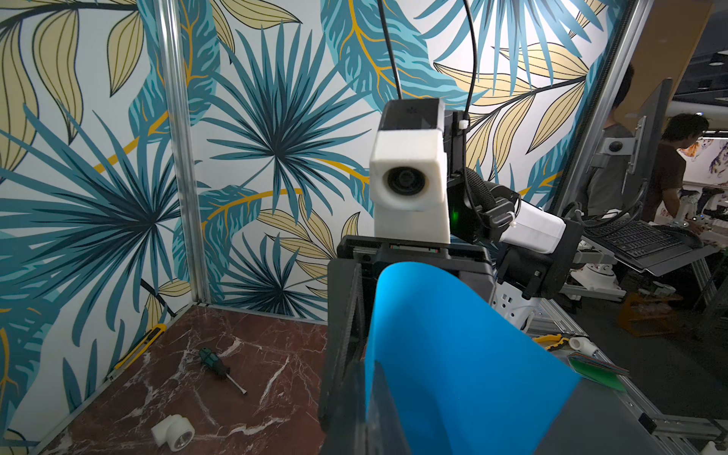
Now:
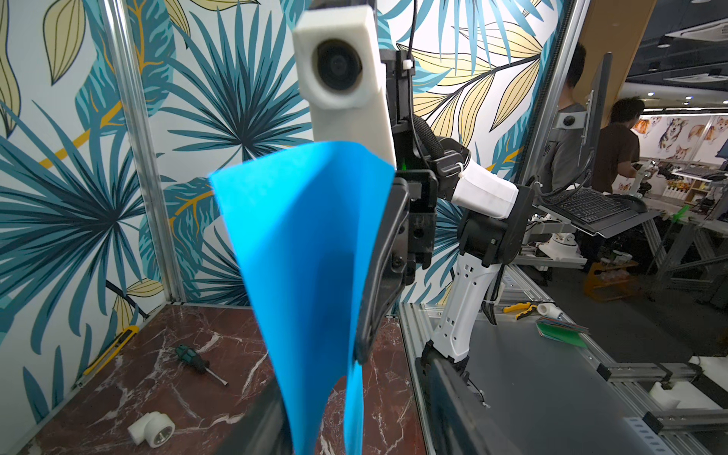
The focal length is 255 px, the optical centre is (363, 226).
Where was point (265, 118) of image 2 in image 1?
[299, 132]
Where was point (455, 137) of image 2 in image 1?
[490, 158]
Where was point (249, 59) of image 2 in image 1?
[288, 75]
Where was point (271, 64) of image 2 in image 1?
[308, 80]
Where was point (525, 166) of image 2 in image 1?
[563, 191]
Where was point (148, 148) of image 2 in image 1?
[188, 155]
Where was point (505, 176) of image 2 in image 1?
[541, 201]
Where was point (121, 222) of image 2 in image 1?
[158, 224]
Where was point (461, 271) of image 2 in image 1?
[498, 300]
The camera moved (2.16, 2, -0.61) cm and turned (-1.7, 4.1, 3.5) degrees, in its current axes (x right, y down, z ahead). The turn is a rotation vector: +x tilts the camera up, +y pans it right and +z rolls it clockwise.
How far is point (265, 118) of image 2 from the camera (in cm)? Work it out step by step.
In image 1: (299, 132)
Lens distortion: small
Corrected for the turn = (299, 132) rotated by (1.7, -4.1, -3.5) degrees = (272, 126)
Parallax in y = 126 - 118 = 8 px, too small to triangulate
Depth by eye ≈ 65.9 cm
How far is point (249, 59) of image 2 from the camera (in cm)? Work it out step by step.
In image 1: (288, 75)
Lens distortion: small, but non-square pixels can throw off triangulation
Depth by eye ≈ 61.0 cm
